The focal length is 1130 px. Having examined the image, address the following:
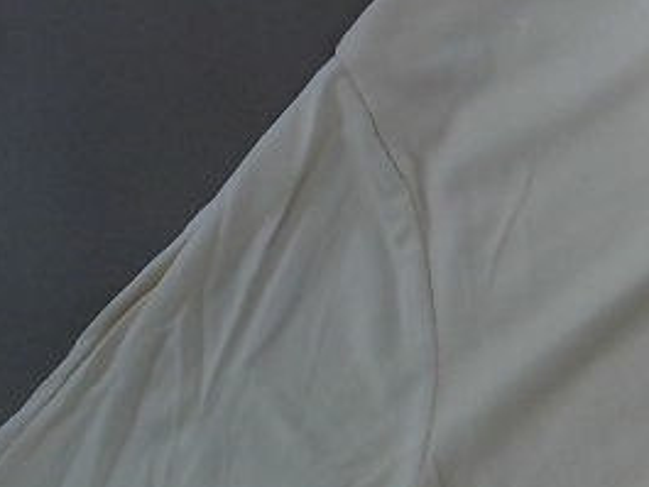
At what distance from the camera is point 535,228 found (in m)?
0.329

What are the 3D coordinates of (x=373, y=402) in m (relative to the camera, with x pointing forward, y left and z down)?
(0.333, -0.014, 0.047)

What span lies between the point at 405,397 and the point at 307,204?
6.9cm

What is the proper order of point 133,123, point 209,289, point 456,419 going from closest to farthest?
1. point 456,419
2. point 209,289
3. point 133,123

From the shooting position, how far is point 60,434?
36.6cm

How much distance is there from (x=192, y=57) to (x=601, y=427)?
18.1cm

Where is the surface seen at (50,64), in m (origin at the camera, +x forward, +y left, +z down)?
(0.403, 0.097, -0.063)

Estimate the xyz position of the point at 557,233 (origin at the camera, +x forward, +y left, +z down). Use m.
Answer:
(0.326, -0.067, -0.003)

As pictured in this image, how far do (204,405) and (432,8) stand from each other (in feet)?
0.468

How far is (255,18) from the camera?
37.8 centimetres

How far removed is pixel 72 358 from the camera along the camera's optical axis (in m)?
0.371

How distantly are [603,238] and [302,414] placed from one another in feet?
0.336

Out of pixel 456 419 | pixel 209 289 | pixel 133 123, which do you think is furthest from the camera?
pixel 133 123

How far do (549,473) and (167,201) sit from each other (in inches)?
5.97

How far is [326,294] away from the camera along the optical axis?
346mm

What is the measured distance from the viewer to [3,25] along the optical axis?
41.4 cm

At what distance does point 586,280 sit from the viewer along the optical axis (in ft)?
1.048

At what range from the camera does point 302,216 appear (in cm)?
35.5

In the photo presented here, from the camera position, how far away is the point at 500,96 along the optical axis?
342mm

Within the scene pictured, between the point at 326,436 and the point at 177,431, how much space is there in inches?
1.96

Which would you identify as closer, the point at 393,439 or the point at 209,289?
the point at 393,439

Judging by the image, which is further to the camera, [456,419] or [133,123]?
[133,123]
